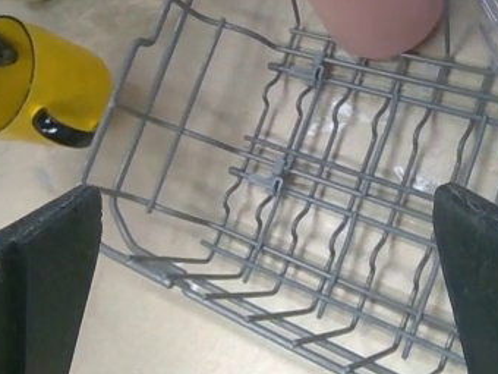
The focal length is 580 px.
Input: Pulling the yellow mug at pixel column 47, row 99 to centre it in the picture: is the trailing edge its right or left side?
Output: left
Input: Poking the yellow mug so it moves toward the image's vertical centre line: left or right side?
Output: left
